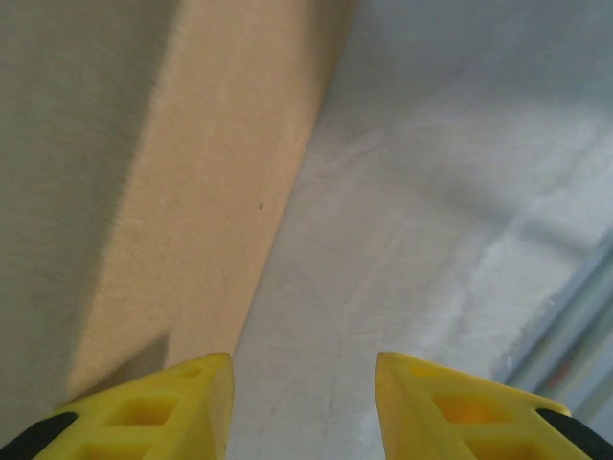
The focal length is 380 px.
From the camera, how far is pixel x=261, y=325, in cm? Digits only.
22.5
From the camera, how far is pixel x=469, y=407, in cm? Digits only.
7.1
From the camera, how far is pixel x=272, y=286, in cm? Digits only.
22.1
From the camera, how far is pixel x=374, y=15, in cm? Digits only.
20.0
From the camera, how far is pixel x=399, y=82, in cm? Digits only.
20.2
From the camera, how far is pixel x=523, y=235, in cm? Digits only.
20.2
